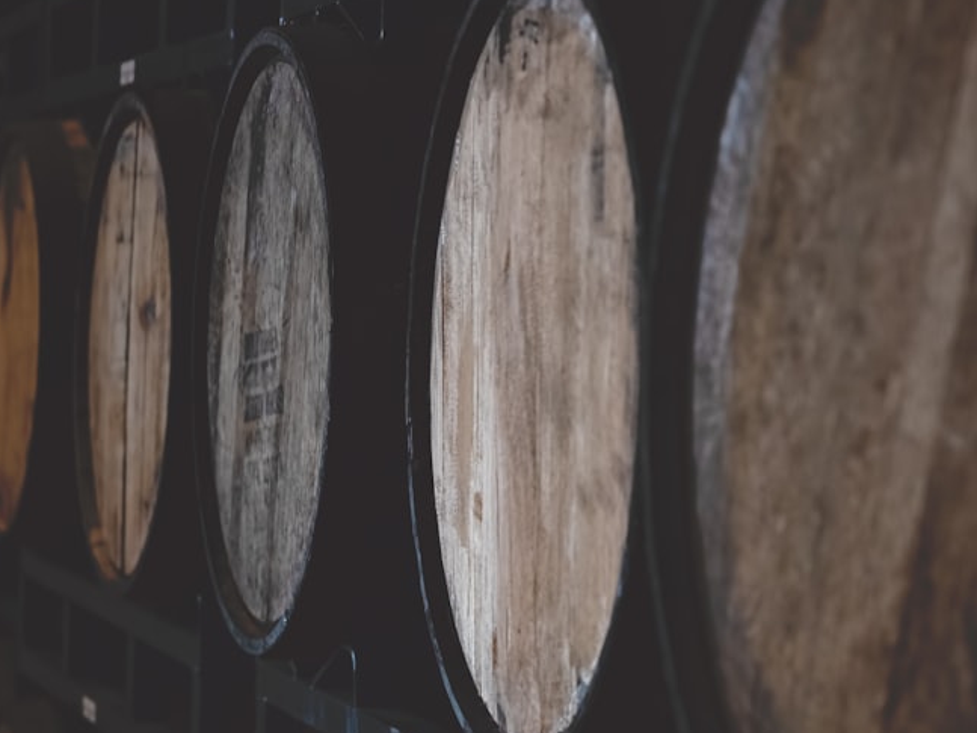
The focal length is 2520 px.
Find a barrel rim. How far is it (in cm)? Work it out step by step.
Location: (219, 159)
Opposite edges: (237, 644), (265, 27)
Span in the image = sqrt((265 - 237)^2 + (644 - 27)^2) = 618 px
Actual span ≈ 56.6 cm
Distance = focal length * actual span / span in the image = 2520 * 56.6 / 618 = 230.8 cm
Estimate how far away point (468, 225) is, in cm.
194.1
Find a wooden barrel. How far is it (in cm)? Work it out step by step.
Location: (307, 345)
Opposite edges: (307, 649), (311, 27)
Span in the image = sqrt((311 - 307)^2 + (649 - 27)^2) = 622 px
Actual span ≈ 53.4 cm
Distance = focal length * actual span / span in the image = 2520 * 53.4 / 622 = 216.3 cm
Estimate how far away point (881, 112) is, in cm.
147.1
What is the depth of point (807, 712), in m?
1.520
